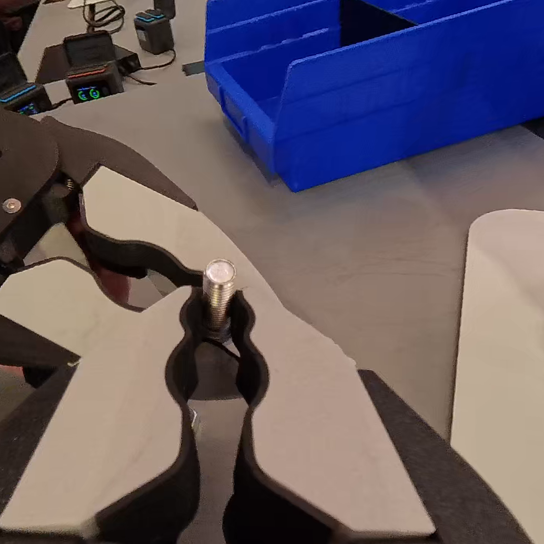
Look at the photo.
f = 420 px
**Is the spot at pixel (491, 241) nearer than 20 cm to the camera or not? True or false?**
False.

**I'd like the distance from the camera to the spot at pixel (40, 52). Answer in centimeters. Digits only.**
96.5

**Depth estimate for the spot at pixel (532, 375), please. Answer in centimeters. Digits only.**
22.7

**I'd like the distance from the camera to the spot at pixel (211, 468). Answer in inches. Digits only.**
7.8

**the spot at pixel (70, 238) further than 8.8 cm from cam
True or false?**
True.

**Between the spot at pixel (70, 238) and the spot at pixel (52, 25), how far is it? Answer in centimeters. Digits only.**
124.1

